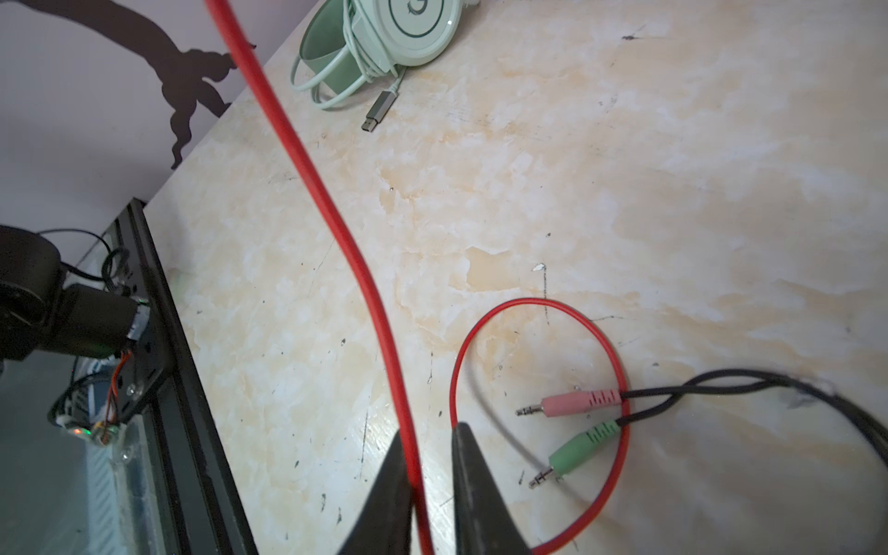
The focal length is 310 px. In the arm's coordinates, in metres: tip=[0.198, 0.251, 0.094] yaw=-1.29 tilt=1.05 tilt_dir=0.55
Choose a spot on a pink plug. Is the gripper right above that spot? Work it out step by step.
Pink plug: pixel (581, 401)
Going straight down, the gripper lands at: (495, 446)
Error right in the picture ~ 0.046 m
Error up in the picture ~ 0.017 m
Picture right, in the arm's axes = (cos(yaw), sin(yaw)) = (cos(-1.29), sin(-1.29)) = (0.277, -0.961)
Picture up, in the arm's axes = (-sin(yaw), cos(yaw)) = (0.961, 0.277)
Move = error right * picture right + error up * picture up = 0.046 * (0.277, -0.961) + 0.017 * (0.961, 0.277) = (0.029, -0.039) m
Goal = tip + move = (0.198, 0.251) + (0.029, -0.039) = (0.227, 0.212) m
Length of the move = sqrt(0.029**2 + (-0.039)**2) = 0.049 m
Lined up (within 0.02 m)? 0.049 >= 0.02, so no
